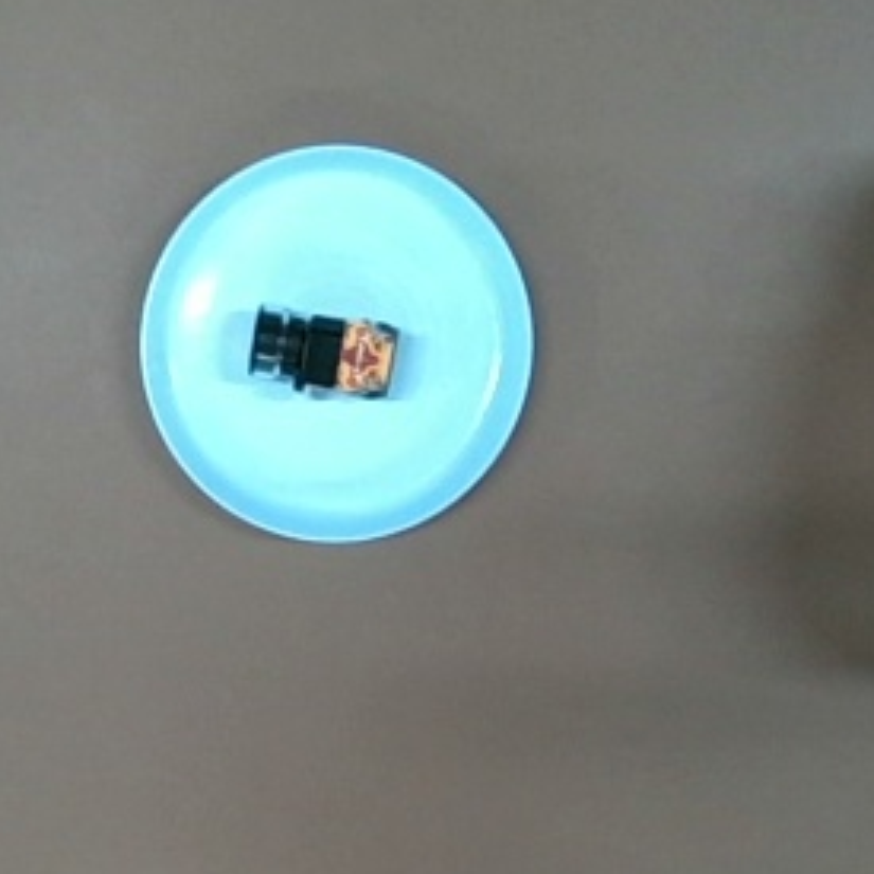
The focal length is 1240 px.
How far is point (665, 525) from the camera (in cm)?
61.8
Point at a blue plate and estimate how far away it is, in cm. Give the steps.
Pixel: (348, 230)
Opposite edges: (197, 483), (475, 204)
Apparent size = √((475 - 197)² + (483 - 204)²) = 394 px
Physical size ≈ 18.7 cm
Distance = focal length · physical size / apparent size = 1240 · 18.7 / 394 = 58.9 cm
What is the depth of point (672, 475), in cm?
61.3
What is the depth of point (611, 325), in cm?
60.1
